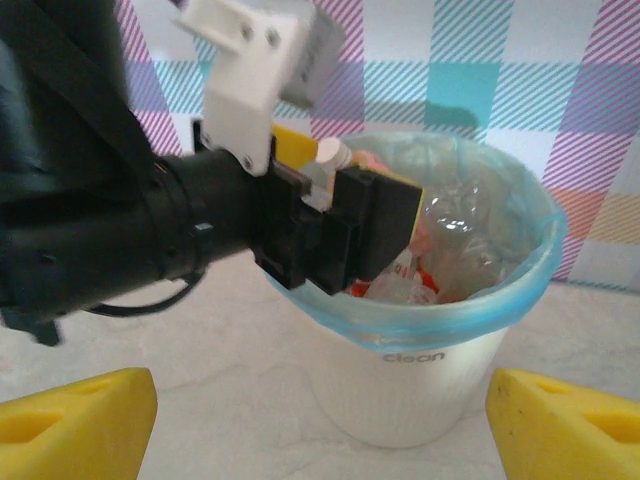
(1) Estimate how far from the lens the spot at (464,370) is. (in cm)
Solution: 35.0cm
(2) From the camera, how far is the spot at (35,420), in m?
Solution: 0.071m
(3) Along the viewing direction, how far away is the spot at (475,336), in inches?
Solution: 11.4in
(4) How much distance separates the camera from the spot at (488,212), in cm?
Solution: 42.6cm
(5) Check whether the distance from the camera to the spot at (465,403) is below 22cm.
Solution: no
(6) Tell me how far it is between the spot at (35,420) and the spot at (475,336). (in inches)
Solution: 11.0in
